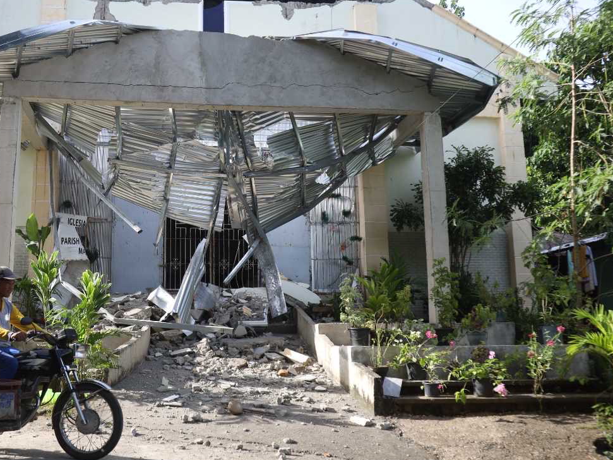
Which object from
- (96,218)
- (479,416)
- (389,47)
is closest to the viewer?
(479,416)

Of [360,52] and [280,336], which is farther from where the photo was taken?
[280,336]

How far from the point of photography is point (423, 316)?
13.5 meters

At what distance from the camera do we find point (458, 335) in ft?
30.0

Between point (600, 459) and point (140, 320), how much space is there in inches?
292

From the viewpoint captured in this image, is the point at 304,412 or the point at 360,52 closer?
the point at 304,412

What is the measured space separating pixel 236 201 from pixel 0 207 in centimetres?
460

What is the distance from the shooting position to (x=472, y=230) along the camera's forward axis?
472 inches

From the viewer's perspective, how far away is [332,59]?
10.3 metres

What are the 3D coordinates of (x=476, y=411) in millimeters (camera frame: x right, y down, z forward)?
(1742, 1861, 7477)

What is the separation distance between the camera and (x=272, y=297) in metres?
12.5

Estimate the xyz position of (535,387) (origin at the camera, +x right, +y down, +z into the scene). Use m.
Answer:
(2.39, 1.66, 7.70)

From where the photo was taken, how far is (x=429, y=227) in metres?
10.5

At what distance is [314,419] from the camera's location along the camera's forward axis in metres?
7.47

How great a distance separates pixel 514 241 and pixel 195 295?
21.2ft

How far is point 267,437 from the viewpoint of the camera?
665 cm

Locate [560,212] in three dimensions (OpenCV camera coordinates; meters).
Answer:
(3.20, -0.24, 9.16)

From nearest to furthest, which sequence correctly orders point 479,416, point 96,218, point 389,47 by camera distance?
point 479,416 < point 389,47 < point 96,218

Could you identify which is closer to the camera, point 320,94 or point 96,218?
point 320,94

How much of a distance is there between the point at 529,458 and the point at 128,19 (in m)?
11.1

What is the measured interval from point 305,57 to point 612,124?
418cm

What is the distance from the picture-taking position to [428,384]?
7646mm

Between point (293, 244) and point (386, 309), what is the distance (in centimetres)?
749
